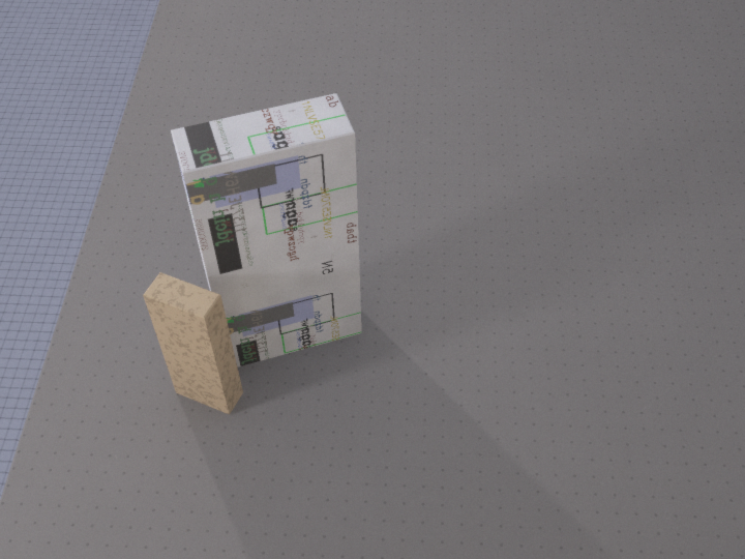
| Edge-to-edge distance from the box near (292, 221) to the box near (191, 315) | 1.2 centimetres |
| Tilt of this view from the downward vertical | 38° |
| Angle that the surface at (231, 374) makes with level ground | 90° |
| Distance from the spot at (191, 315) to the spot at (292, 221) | 7.6 centimetres |
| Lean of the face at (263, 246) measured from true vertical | 0° |
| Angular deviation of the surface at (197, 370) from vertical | 0° |
